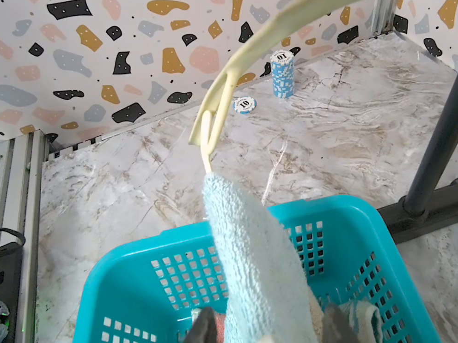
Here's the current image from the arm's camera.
With respect to the gripper tips, the lateral displacement of the teal basket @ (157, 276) is 11 centimetres to the left.
